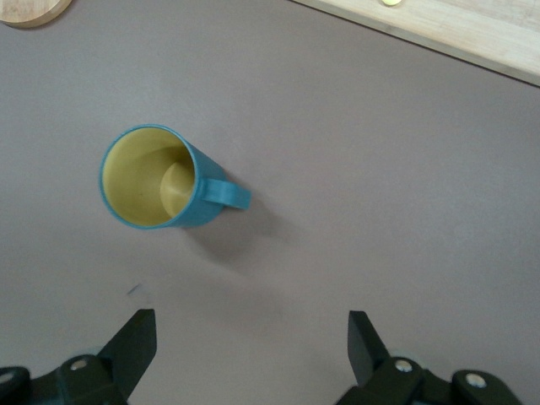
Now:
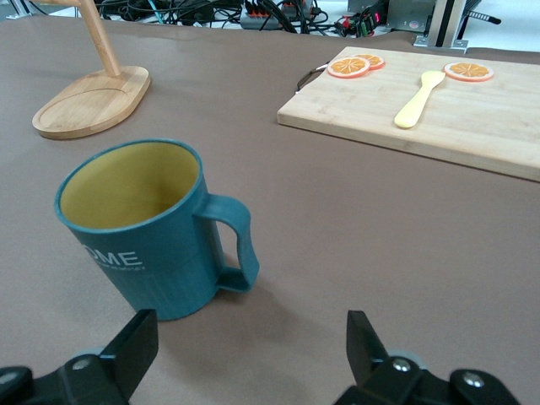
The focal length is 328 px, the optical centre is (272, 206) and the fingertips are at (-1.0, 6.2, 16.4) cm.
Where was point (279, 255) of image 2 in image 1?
[265, 168]
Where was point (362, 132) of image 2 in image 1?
[344, 10]
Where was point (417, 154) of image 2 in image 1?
[395, 36]
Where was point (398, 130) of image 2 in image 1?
[382, 8]
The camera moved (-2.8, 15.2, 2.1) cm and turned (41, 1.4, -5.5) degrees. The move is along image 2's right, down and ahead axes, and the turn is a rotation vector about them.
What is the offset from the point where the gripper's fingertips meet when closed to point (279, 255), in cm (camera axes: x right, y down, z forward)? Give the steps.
Same point in image 1: (265, 168)
Lens distortion: small
With the camera's turn undone = (265, 168) rotated by (-41, -1.4, 5.5) degrees = (245, 429)
Shift in y = 429 - 255 = 174 px
Pixels from centre = 429 - 206 = 223 px
Depth = (focal length * move down - pixels from centre * move ahead) / shift = (328 * 15.2 - 223 * 2.1) / 174 = (4985.6 - 468.3) / 174 = 4517.3 / 174 = 26.0 cm
Right of the camera = (x - centre x) * depth / focal length = (279 - 272) * 26.0 / 328 = 0.6 cm
Down from the camera = (y - centre y) * depth / focal length = (255 - 206) * 26.0 / 328 = 3.9 cm
From the fingertips = (right, down, depth) - fingertips = (0.6, 3.9, 26.0) - (-1.0, 6.2, 16.4) = (1.6, -2.3, 9.6) cm
Between the fingers? no
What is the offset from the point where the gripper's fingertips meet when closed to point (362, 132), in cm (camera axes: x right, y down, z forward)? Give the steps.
Same point in image 1: (344, 10)
Lens distortion: small
With the camera's turn undone = (344, 10) rotated by (-41, -1.4, 5.5) degrees = (332, 271)
Shift in y = 271 - 132 = 139 px
Pixels from centre = 271 - 206 = 65 px
Depth = (focal length * move down - pixels from centre * move ahead) / shift = (328 * 15.2 - 65 * 2.1) / 139 = (4985.6 - 136.5) / 139 = 4849.1 / 139 = 34.9 cm
Right of the camera = (x - centre x) * depth / focal length = (362 - 272) * 34.9 / 328 = 9.6 cm
Down from the camera = (y - centre y) * depth / focal length = (132 - 206) * 34.9 / 328 = -7.9 cm
From the fingertips = (right, down, depth) - fingertips = (9.6, -7.9, 34.9) - (-1.0, 6.2, 16.4) = (10.6, -14.1, 18.5) cm
Between the fingers? no
